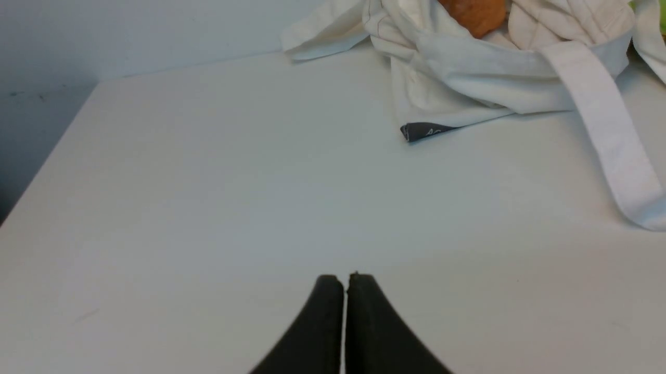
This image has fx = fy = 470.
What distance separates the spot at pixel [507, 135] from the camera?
Depth: 37.3 cm.

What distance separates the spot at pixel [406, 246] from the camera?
Depth: 30.6 cm.

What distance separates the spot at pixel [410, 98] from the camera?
Depth: 41.4 cm.

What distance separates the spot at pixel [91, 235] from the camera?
Depth: 36.5 cm.

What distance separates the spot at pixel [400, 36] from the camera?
Depth: 42.7 cm.

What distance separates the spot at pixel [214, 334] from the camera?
Depth: 28.0 cm.

